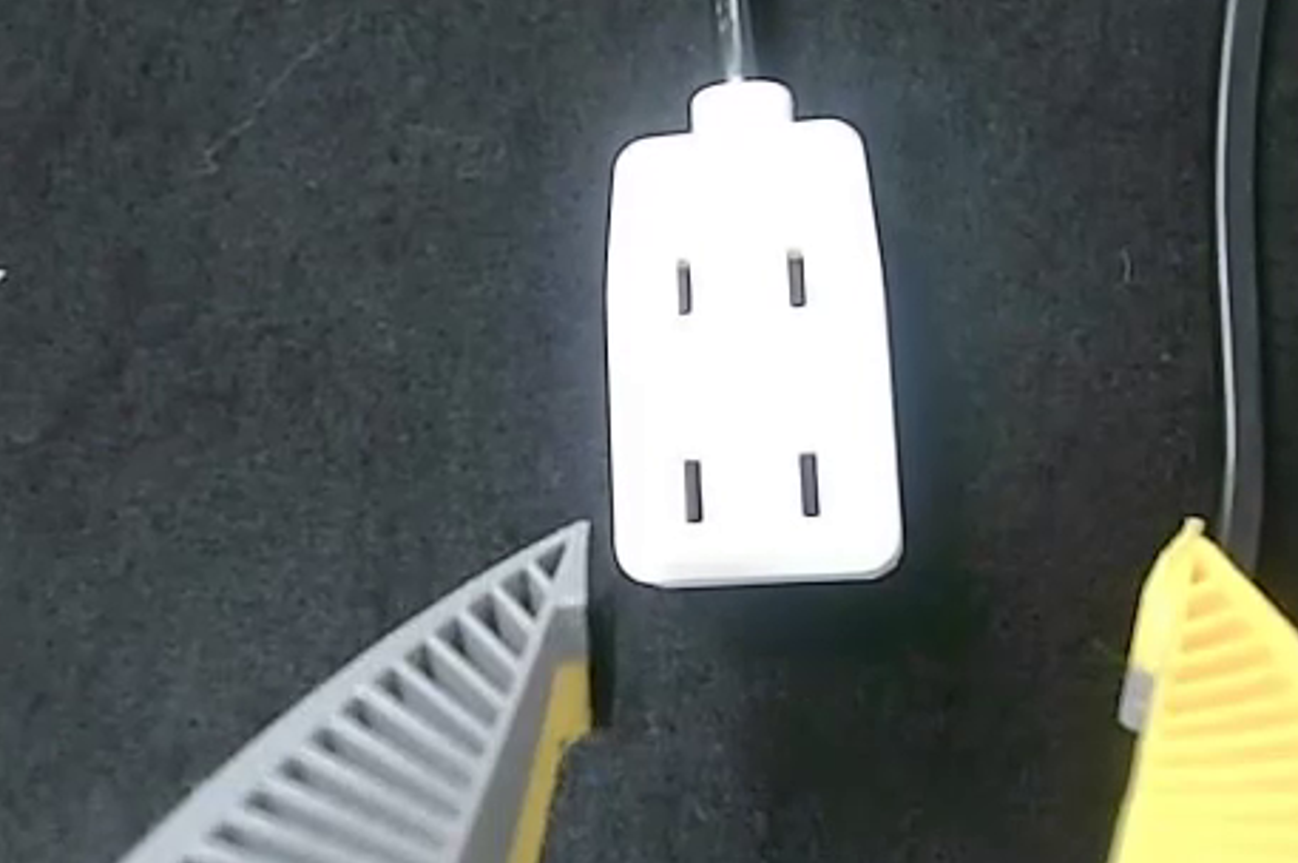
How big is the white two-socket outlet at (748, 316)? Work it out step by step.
Real size ≈ 5.6 cm
Endpoints: (738, 84), (760, 580)
Apparent size = sqrt((760 - 738)^2 + (580 - 84)^2) = 496 px
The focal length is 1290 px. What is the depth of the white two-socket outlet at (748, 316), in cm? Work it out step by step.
Depth = focal length * real size / apparent size = 1290 * 5.6 / 496 = 14.6 cm
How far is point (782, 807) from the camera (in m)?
0.143
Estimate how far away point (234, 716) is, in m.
0.153
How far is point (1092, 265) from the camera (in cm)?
14.7
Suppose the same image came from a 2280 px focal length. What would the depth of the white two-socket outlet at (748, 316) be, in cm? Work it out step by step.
Depth = focal length * real size / apparent size = 2280 * 5.6 / 496 = 25.7 cm
